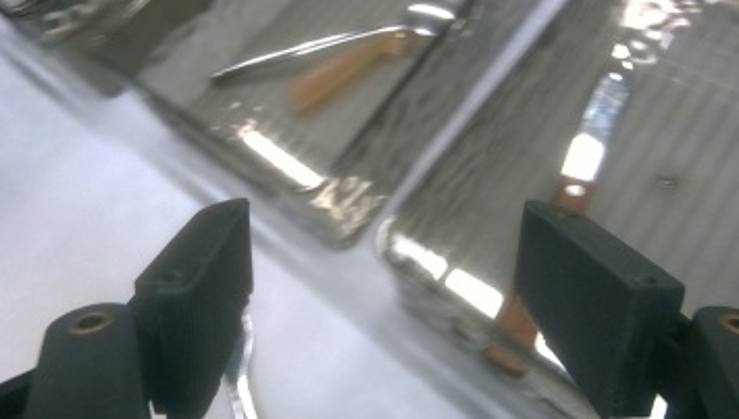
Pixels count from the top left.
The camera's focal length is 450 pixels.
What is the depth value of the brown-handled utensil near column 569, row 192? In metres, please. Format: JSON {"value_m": 0.235}
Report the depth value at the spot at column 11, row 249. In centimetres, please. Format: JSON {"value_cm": 26.4}
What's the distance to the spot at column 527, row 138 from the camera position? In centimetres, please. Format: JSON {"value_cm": 25.0}
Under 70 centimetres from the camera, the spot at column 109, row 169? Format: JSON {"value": true}
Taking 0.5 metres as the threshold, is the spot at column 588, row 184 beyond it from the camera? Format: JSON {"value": false}
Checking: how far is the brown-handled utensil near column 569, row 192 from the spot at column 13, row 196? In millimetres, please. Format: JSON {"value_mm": 336}
